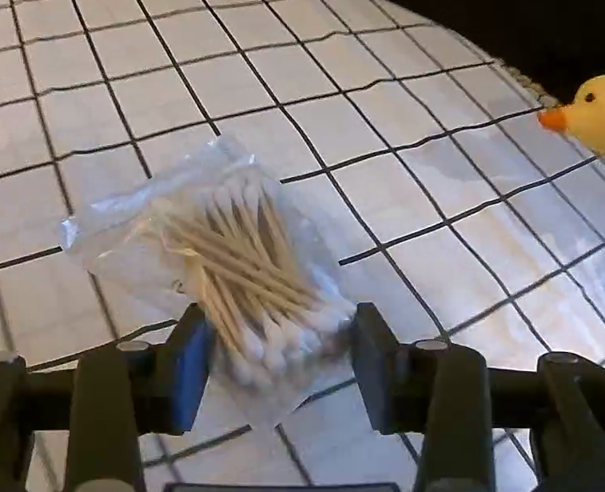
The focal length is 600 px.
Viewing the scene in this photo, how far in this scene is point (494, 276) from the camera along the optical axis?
0.25 metres

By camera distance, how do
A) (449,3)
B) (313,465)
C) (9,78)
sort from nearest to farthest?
(313,465) → (9,78) → (449,3)

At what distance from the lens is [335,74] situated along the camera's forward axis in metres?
0.31

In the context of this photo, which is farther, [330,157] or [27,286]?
[330,157]

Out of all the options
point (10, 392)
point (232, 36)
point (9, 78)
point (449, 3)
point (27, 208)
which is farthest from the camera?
point (449, 3)

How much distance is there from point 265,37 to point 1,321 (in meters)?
0.21

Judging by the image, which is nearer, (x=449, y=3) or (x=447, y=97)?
(x=447, y=97)

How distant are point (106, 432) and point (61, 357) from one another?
132 millimetres

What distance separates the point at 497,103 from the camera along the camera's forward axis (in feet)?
1.06

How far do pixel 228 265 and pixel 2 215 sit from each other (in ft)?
0.41

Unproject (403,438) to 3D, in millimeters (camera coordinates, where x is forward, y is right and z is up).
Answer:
(197, 35, -67)

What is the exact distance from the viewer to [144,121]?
10.48 inches

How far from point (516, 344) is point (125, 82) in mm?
217

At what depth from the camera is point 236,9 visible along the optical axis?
0.34 meters

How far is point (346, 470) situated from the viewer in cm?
18.8

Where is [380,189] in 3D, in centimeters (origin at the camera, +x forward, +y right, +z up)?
(26.5, 3.5, 2.5)

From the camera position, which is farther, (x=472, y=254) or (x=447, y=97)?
(x=447, y=97)

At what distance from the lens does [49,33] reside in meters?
0.29

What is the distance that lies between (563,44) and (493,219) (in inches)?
6.98

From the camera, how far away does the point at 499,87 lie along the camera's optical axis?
33.6 cm

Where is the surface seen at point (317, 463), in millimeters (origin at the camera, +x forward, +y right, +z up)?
(188, 5, -72)

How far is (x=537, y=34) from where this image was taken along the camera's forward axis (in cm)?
36.6

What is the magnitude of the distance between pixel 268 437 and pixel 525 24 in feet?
1.06
